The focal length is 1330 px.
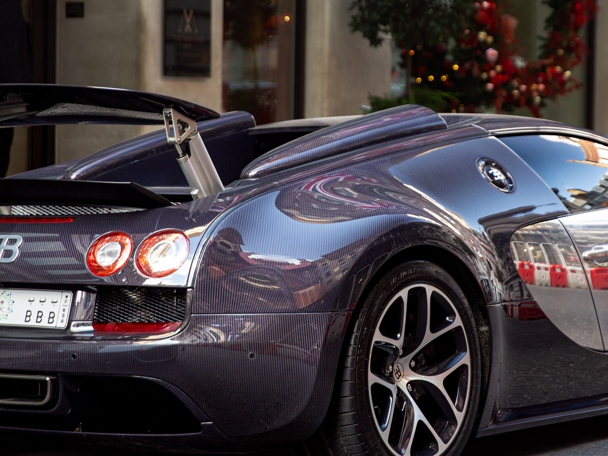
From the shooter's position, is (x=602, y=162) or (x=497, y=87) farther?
(x=497, y=87)

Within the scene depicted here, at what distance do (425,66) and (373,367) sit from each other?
8179 mm

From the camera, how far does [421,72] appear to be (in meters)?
12.0

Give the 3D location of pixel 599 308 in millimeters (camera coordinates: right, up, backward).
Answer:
(1059, -290, -4727)

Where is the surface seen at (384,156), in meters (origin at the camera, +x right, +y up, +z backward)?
(0.27, 0.24, -4.45)

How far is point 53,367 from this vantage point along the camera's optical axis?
389 cm

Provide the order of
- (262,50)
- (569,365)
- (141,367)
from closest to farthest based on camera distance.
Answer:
(141,367) → (569,365) → (262,50)

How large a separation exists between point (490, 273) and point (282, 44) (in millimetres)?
7150

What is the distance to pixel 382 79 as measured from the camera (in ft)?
38.1

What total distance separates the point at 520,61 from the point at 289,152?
859 cm

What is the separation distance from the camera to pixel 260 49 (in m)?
11.1

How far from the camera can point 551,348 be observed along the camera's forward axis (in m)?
4.56

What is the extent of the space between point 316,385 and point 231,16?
7.42 meters

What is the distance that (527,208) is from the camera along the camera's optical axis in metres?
4.61

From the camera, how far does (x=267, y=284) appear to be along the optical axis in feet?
12.6

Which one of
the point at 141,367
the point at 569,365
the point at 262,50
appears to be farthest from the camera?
the point at 262,50

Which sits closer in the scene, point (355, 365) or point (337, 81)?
point (355, 365)

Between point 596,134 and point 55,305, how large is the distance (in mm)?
2310

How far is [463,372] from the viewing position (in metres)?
4.27

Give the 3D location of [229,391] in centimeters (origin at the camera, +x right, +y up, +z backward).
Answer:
(-21, -47, -382)

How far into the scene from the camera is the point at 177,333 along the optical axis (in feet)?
12.4

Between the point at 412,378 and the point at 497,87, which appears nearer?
the point at 412,378

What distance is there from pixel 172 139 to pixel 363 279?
0.71 meters
